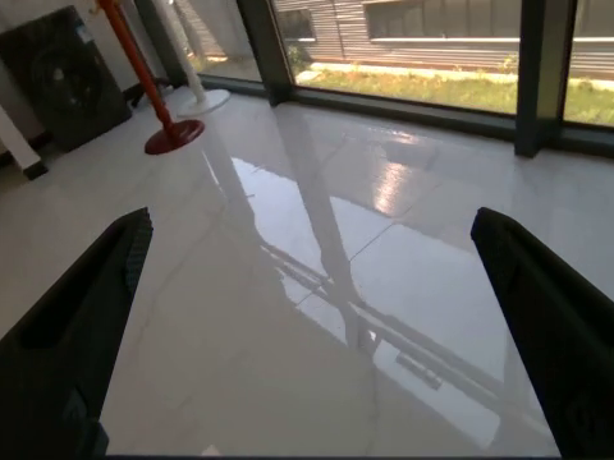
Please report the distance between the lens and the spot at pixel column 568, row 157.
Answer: approximately 113.2 cm
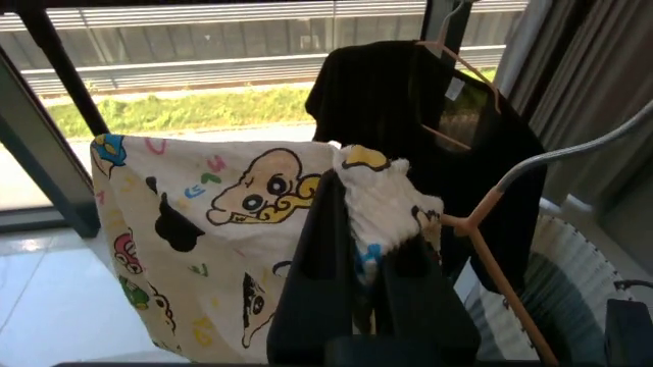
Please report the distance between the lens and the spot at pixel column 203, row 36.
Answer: approximately 101.0 cm
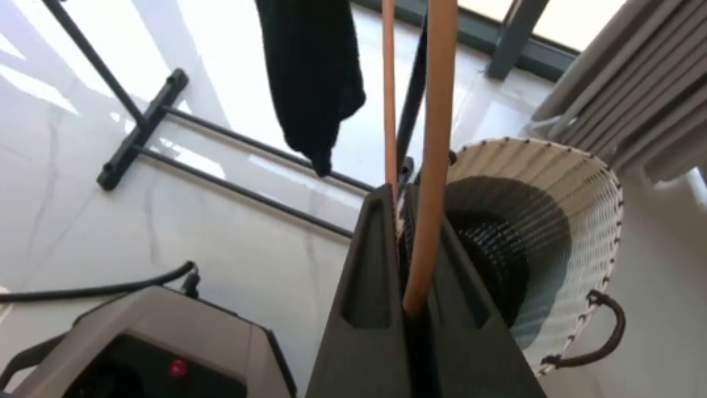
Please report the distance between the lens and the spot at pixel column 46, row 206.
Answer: approximately 107.4 cm
